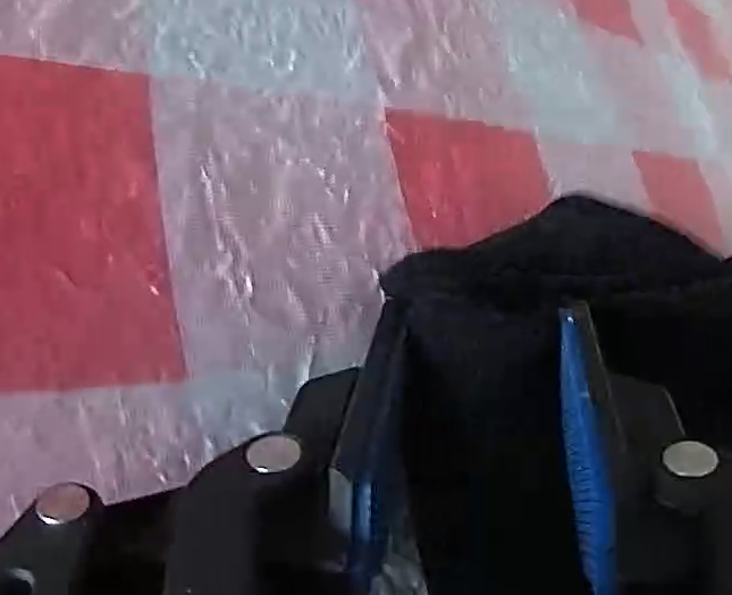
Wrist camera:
Guess how far point column 308, row 125 is from the lens. (Unit: meters) Digits only.
0.144

How far is point column 667, row 13 from me, looking through this camera? (Unit: meters) Digits only.
0.318

Which is the more distant of point column 622, row 126 and point column 431, row 503?
point column 622, row 126

Point column 431, row 503 and point column 277, row 243: distance? (Unit: meters) Digits only.
0.056

How far is it from point column 667, row 13 over to point column 505, row 460? (Unit: meters) Digits only.
0.294

How much distance separates the camera from point column 505, row 460? (Unit: meters) Digits only.
0.124

camera to point column 277, row 243 distance pls
(Unit: meters) Digits only.
0.131

